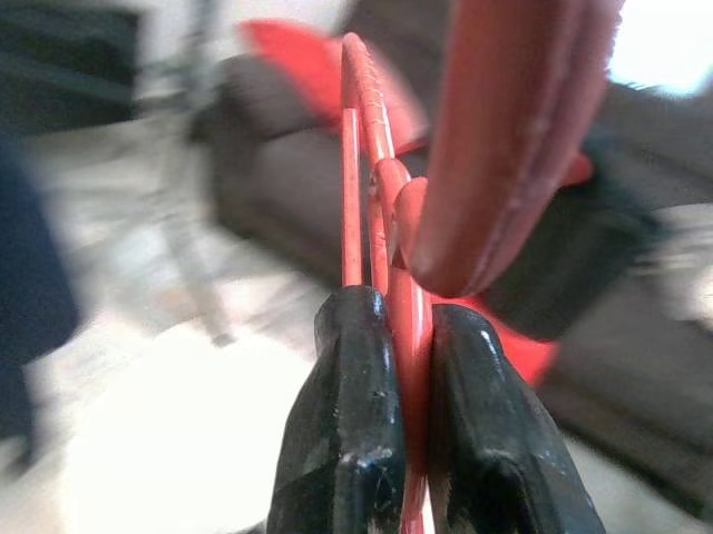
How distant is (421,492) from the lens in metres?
0.07

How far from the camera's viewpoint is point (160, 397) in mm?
953

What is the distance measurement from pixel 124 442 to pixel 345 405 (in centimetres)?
98.5

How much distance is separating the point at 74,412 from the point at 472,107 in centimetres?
104.9

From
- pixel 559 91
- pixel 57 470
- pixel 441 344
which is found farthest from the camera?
pixel 57 470

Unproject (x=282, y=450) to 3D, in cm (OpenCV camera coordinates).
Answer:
(-1.1, 2.7, 6.7)

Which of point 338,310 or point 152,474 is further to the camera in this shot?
point 152,474

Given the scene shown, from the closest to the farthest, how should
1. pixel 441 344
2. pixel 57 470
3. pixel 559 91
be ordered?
pixel 559 91 < pixel 441 344 < pixel 57 470

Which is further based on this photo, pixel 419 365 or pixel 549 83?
pixel 419 365

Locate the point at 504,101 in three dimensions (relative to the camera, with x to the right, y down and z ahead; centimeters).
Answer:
(1.8, -2.0, 5.6)

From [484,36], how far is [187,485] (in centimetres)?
98.0

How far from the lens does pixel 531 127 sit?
0.181ft

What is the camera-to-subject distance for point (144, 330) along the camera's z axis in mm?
1058

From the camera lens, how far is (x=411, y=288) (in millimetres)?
81

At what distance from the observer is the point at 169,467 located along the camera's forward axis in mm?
866

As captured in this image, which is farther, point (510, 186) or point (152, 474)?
point (152, 474)

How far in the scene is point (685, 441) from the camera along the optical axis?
0.96 m

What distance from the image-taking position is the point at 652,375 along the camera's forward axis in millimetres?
959

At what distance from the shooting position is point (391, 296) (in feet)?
0.27

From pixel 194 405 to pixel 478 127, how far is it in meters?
1.03

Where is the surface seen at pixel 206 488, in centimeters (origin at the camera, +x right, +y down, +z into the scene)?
(-29.3, 43.1, 86.2)
